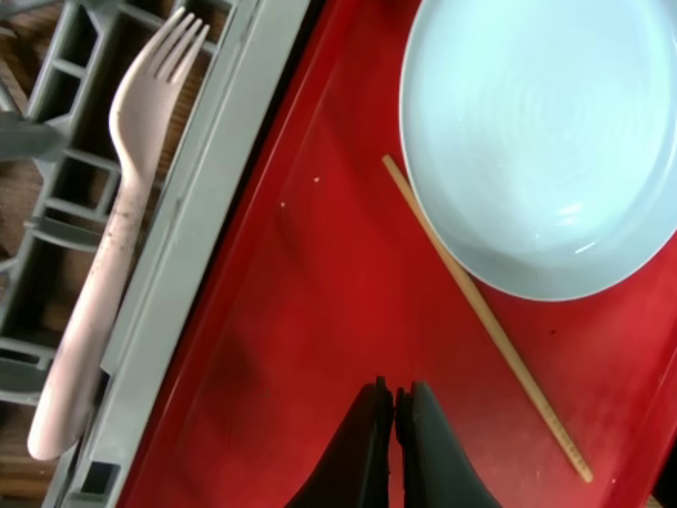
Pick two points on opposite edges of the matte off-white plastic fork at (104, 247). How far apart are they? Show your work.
True span ~ 15.8 cm
Endpoints: (39, 460), (177, 9)
Apparent span = sqrt((177 - 39)**2 + (460 - 9)**2) = 472 px
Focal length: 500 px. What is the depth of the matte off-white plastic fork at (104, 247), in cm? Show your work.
Distance from the camera = focal length * true span / apparent span = 500 * 15.8 / 472 = 16.7 cm
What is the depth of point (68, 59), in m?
0.165
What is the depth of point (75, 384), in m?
0.166
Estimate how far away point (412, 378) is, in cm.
24.9
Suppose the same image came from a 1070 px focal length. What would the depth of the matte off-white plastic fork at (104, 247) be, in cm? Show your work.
Distance from the camera = focal length * true span / apparent span = 1070 * 15.8 / 472 = 35.8 cm
